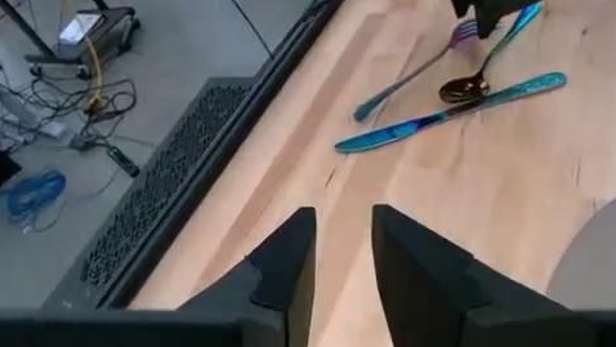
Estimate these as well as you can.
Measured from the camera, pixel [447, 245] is 3 inches away.
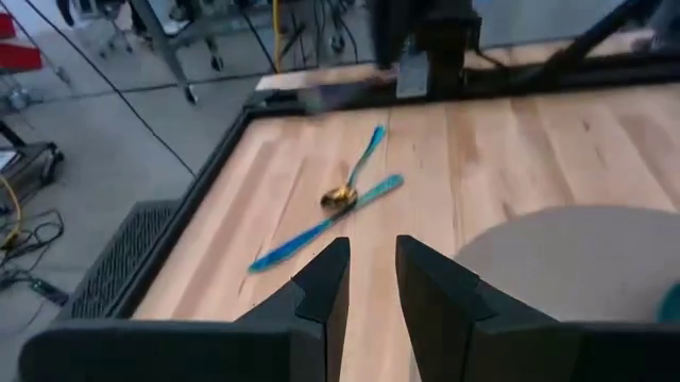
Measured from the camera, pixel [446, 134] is 20 inches away.
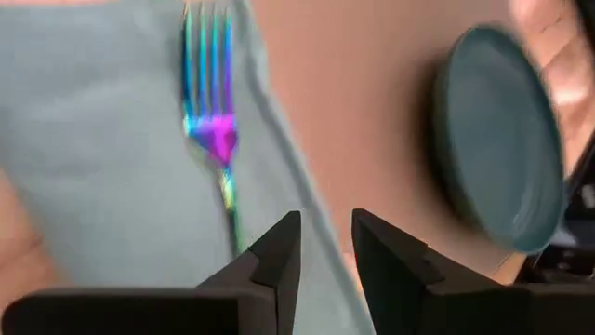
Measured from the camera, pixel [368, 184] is 8 inches away.
